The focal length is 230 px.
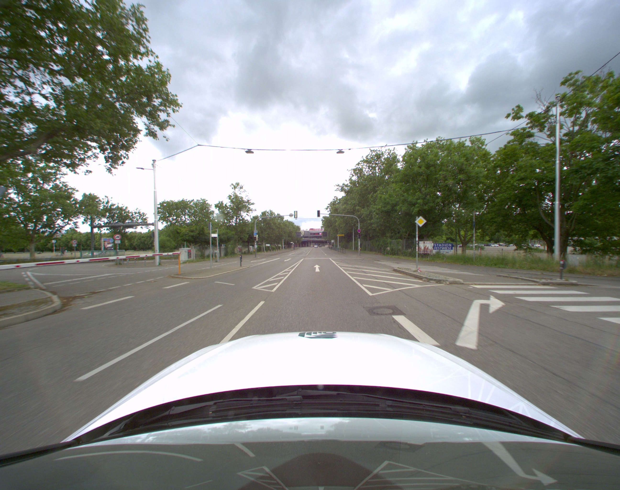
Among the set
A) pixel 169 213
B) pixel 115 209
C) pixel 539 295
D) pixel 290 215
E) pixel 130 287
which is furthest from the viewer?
pixel 169 213

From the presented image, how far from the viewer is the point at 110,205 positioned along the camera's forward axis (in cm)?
3974

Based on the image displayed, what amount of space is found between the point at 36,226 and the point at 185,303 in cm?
4697

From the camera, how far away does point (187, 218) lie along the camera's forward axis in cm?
6284

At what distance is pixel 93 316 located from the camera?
5.45 meters

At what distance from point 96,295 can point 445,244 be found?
2597 centimetres

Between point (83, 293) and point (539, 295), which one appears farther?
point (83, 293)

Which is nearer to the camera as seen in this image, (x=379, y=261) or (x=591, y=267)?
(x=591, y=267)

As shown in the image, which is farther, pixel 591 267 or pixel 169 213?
pixel 169 213

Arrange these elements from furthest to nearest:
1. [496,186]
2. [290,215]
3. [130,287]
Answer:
1. [290,215]
2. [496,186]
3. [130,287]

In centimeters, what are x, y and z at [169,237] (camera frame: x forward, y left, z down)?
(5688, 3552, -141)

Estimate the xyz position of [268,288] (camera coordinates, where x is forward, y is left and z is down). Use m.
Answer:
(8.59, 1.71, 1.65)

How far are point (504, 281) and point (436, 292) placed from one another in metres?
4.92

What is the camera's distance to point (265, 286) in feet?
29.8

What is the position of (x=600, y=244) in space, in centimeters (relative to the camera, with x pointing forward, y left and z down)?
(2222, -2744, 8)

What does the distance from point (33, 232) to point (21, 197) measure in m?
7.27

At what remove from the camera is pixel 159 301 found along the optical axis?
269 inches

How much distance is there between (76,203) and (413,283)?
148ft

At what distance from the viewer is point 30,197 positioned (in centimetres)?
3079

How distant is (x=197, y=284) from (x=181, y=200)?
191ft

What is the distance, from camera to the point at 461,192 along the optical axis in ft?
73.0

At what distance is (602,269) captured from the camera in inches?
566

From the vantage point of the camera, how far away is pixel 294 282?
31.9 ft
